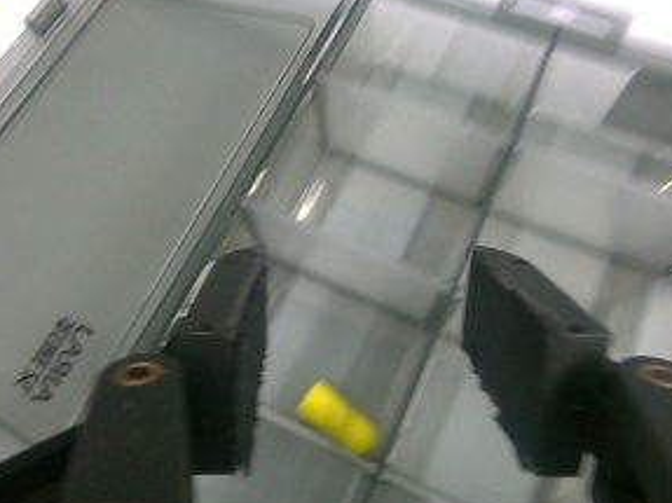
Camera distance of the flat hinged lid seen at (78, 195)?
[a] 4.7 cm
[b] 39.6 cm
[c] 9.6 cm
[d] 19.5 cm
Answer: d
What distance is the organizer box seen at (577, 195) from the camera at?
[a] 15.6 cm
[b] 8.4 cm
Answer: a
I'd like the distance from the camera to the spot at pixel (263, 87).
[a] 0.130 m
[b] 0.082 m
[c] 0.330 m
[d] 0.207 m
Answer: d
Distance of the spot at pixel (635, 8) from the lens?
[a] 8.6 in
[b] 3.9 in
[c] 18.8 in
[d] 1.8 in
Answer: a
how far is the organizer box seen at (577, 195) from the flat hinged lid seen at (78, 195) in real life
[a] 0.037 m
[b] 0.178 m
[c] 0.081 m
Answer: b
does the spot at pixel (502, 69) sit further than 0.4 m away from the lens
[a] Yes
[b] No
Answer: b
